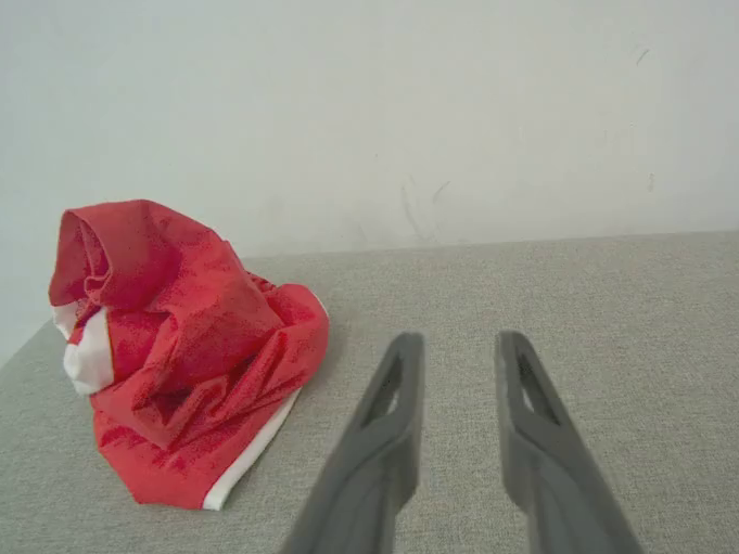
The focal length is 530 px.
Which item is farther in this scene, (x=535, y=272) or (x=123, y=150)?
(x=123, y=150)

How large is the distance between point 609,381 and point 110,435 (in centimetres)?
26.4

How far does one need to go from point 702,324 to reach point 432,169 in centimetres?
33.2

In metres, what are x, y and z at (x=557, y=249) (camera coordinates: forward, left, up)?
(0.426, -0.155, 0.023)

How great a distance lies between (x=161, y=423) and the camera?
26.0 cm

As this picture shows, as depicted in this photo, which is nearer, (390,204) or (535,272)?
(535,272)

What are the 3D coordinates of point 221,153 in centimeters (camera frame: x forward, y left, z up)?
(59.4, 14.7, 12.5)

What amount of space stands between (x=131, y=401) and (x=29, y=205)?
0.508 metres

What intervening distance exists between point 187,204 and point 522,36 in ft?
1.286

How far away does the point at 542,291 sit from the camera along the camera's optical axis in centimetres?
36.4

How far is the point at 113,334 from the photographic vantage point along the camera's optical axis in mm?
282

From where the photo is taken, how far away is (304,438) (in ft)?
0.946

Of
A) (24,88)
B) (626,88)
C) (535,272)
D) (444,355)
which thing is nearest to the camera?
(444,355)

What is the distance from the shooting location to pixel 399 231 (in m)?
0.612

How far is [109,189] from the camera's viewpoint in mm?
638

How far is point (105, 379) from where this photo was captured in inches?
11.13

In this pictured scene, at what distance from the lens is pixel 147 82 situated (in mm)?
564

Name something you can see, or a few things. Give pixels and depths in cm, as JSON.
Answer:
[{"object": "garment", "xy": [179, 356], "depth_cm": 26.6}]
